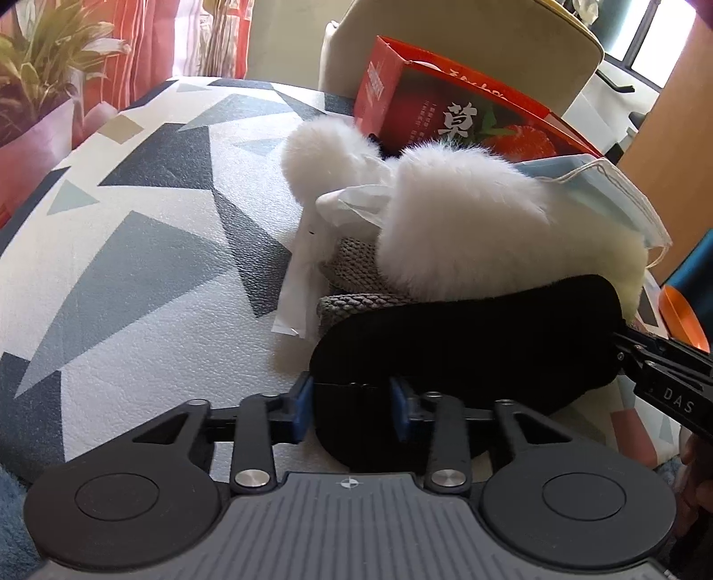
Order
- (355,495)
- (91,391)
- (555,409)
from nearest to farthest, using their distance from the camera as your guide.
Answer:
(355,495)
(91,391)
(555,409)

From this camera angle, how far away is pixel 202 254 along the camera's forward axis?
8.23 inches

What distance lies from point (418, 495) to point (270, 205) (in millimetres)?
247

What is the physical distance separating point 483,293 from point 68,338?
23.8 cm

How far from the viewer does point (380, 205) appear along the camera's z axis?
17.6 cm

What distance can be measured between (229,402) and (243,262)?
0.320 feet

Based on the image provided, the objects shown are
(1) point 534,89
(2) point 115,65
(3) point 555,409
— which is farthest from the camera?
(1) point 534,89

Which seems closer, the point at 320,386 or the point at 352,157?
the point at 320,386

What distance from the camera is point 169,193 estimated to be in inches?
9.34

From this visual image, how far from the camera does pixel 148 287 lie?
182mm

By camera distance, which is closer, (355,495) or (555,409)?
(355,495)

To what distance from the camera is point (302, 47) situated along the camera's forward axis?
1.297 meters

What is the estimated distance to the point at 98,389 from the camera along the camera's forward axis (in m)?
0.135

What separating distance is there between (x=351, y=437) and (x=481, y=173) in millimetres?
142

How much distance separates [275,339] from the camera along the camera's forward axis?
18.6 cm

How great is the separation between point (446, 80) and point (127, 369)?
303 millimetres

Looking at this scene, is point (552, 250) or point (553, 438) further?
point (552, 250)

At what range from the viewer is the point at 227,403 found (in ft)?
0.511

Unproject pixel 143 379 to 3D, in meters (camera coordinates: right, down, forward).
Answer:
(-0.110, 0.041, 0.148)

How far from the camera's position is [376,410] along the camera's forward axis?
0.151m

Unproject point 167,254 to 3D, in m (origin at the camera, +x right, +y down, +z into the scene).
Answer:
(-0.125, -0.032, 0.201)

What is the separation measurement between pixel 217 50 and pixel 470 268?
0.751 meters

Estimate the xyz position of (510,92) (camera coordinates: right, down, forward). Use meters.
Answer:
(0.249, -0.327, 0.402)
